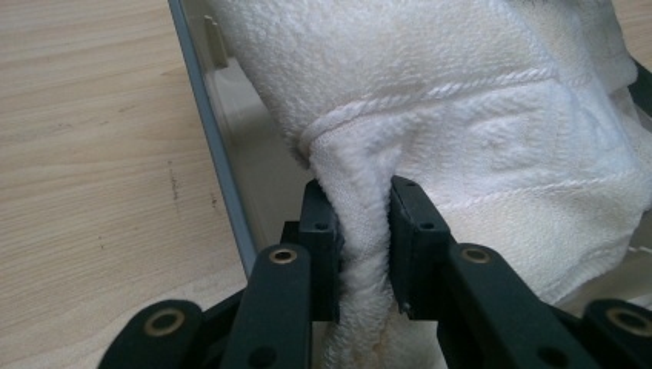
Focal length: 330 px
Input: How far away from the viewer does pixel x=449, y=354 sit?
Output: roughly 7 centimetres
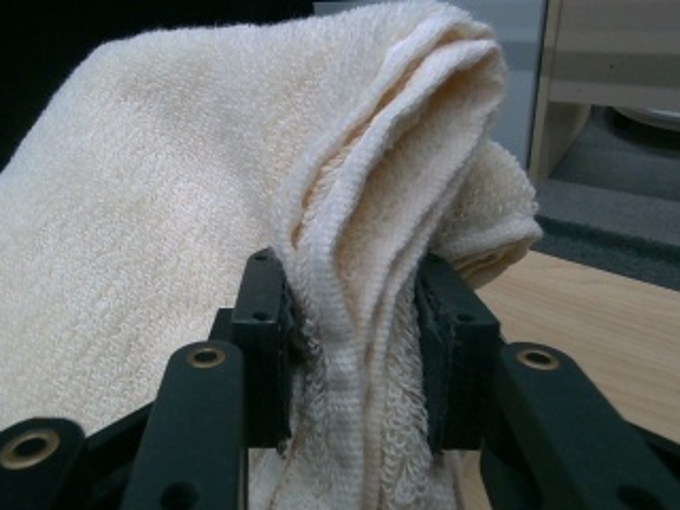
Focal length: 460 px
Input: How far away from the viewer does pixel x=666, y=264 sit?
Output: roughly 124 centimetres
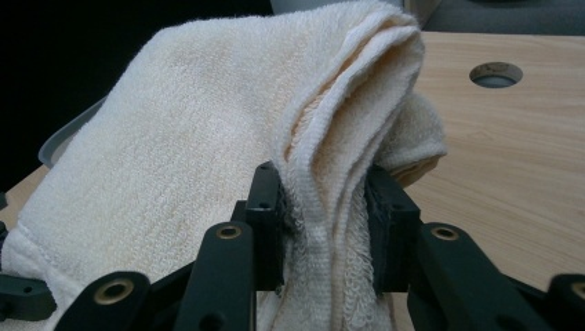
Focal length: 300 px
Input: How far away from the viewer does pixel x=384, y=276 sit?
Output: roughly 8 centimetres
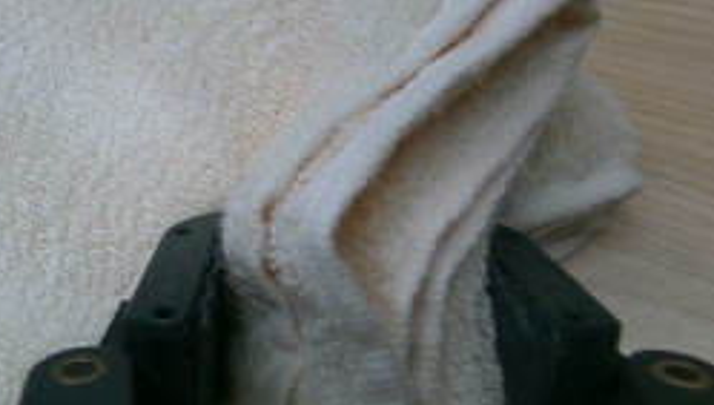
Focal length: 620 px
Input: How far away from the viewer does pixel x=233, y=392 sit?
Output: roughly 8 centimetres
